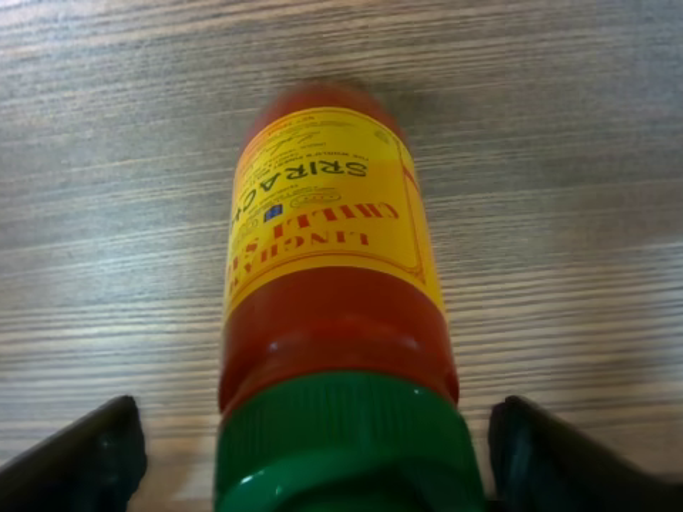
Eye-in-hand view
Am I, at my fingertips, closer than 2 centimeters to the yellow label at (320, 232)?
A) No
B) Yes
A)
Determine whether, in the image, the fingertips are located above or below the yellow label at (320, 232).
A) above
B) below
B)
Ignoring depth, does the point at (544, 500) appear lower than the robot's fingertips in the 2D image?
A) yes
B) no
A)
